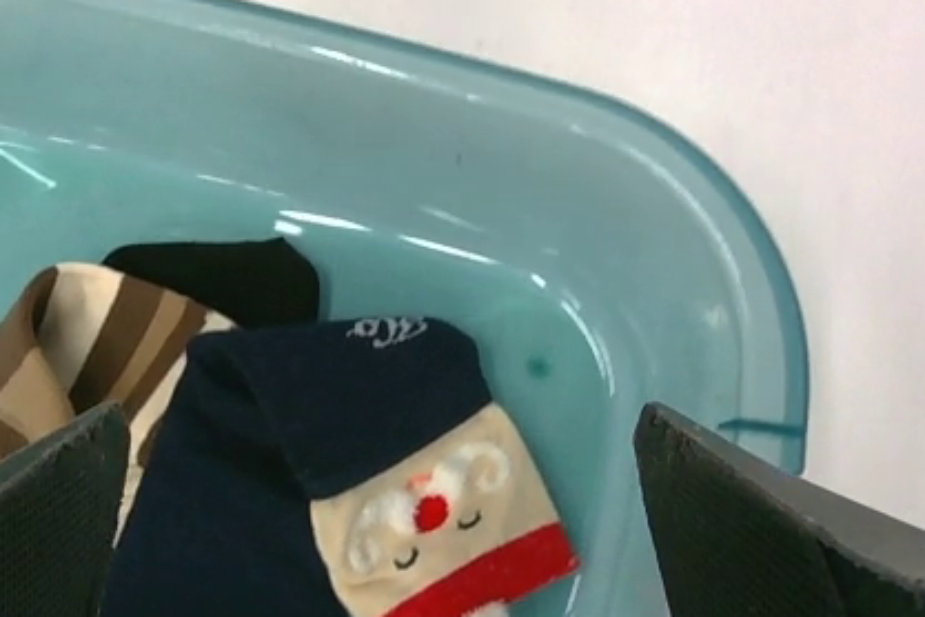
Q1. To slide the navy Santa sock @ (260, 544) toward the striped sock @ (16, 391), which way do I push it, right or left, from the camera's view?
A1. left

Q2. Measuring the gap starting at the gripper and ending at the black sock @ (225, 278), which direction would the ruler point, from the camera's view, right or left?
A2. left

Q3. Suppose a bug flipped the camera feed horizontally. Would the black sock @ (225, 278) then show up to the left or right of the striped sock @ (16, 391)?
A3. left

